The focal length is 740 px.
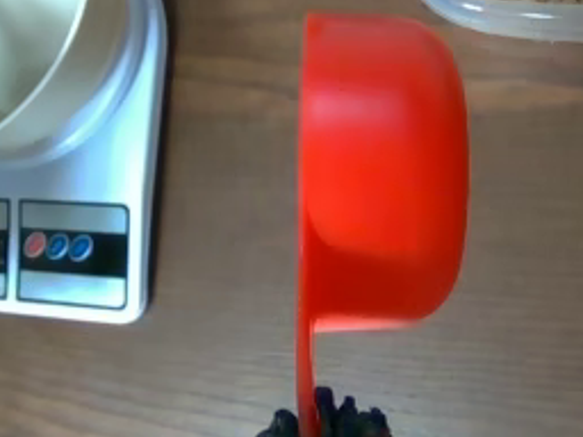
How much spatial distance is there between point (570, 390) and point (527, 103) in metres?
0.14

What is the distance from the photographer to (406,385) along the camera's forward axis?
14.14 inches

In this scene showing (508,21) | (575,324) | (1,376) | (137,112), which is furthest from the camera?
(1,376)

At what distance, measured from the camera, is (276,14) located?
1.303 ft

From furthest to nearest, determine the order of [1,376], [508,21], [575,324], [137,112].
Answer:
[1,376]
[137,112]
[575,324]
[508,21]

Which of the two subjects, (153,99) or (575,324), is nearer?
(575,324)

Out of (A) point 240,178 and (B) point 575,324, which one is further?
(A) point 240,178

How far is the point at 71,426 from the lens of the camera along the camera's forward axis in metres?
0.41

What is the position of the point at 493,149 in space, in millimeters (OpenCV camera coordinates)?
(99, -34, 360)

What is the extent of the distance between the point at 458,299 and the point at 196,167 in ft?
0.51

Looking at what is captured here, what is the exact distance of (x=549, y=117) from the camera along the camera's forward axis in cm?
35.4

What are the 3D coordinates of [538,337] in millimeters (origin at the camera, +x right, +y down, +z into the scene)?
(116, 56, 345)

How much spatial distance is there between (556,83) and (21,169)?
283 millimetres

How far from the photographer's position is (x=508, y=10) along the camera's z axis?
0.949 ft

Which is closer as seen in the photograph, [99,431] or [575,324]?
[575,324]

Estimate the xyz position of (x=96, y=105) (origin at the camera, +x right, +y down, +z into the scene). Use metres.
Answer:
(-0.099, -0.057, 0.376)

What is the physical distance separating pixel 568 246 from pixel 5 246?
294 millimetres

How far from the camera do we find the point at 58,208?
398 millimetres

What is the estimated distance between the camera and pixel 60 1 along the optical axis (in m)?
0.39

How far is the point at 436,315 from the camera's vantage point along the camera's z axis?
0.36 meters

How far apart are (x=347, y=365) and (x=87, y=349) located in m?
0.14

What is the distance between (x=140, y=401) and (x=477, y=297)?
18.5cm

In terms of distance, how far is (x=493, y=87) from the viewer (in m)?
0.36
